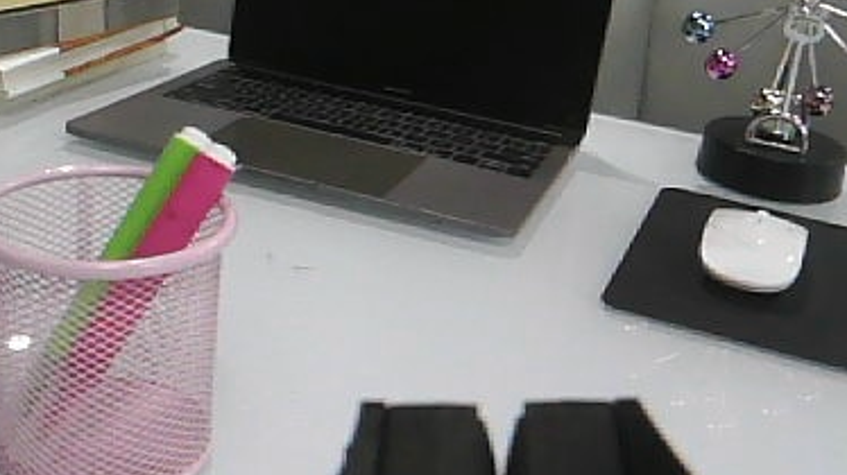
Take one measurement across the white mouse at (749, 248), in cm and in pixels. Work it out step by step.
True size: about 5.5 cm
Endpoints: (703, 237), (800, 262)
Apparent size = sqrt((800 - 703)^2 + (262 - 237)^2) = 100 px
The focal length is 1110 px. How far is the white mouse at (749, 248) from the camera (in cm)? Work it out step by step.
Distance from the camera = focal length * true size / apparent size = 1110 * 5.5 / 100 = 61.0 cm
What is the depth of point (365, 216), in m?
0.67
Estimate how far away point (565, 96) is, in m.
0.83
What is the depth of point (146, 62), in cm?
90.0
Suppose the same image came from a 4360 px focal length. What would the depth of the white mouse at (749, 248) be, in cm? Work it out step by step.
Distance from the camera = focal length * true size / apparent size = 4360 * 5.5 / 100 = 239.8 cm
